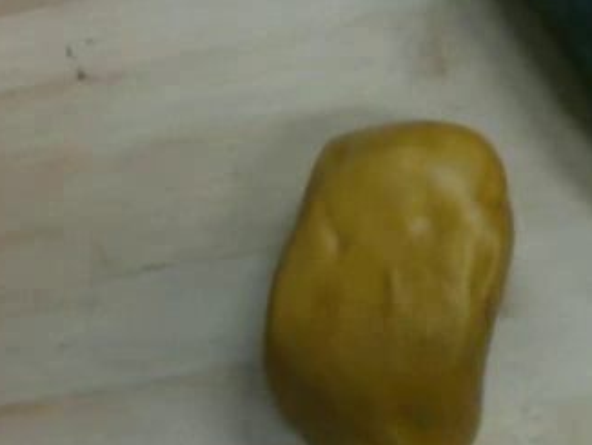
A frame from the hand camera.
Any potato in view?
Yes.
